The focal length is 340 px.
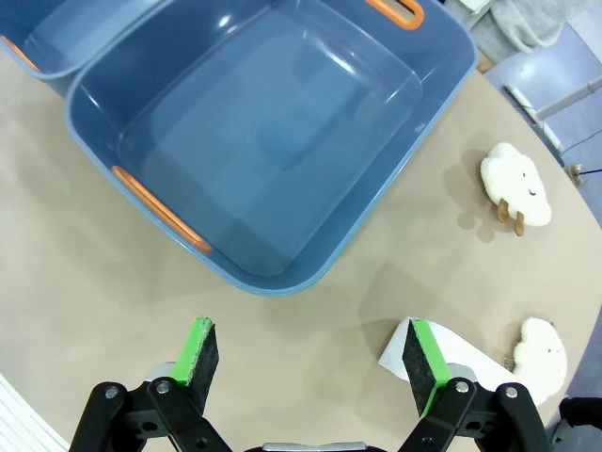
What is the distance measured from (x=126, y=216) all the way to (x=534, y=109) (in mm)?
1547

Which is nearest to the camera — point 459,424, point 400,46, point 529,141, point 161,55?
point 459,424

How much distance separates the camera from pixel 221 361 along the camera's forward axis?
0.837 feet

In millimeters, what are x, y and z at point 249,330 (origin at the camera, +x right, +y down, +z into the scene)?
(-41, 77, 261)

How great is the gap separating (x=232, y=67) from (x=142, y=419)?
27.9 centimetres

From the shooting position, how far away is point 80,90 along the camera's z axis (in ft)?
0.573

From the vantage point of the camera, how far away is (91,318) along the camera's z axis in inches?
9.48

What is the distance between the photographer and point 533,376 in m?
0.271

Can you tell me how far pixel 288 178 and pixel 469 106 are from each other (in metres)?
0.214

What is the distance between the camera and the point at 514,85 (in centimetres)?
115.1

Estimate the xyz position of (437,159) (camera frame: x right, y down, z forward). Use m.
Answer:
(0.129, -0.069, 0.302)

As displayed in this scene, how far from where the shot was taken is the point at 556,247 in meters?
0.322

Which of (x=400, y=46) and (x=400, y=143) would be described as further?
(x=400, y=46)

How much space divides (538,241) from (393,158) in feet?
0.768

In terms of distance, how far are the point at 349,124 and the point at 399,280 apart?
14.2 cm

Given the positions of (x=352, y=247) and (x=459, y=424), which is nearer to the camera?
(x=459, y=424)

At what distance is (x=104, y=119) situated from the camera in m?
0.222

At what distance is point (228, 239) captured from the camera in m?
0.262

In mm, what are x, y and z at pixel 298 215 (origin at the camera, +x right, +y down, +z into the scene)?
(-3, -14, 273)

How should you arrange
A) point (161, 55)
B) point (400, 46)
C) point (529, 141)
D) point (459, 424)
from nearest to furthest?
point (459, 424) → point (161, 55) → point (400, 46) → point (529, 141)

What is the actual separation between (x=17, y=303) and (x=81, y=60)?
0.775ft

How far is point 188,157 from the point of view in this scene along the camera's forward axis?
0.864ft

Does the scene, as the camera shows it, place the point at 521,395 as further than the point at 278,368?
No
